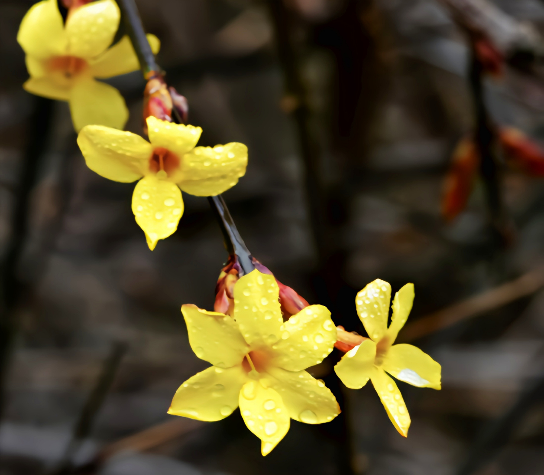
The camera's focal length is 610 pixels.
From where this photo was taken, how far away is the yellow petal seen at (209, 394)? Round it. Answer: 9 cm
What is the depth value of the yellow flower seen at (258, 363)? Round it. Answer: 9 cm
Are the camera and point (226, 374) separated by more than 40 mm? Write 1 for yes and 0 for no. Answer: 1
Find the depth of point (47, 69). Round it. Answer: 11 cm
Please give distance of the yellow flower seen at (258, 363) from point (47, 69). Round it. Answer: 6 cm
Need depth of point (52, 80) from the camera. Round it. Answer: 11 cm
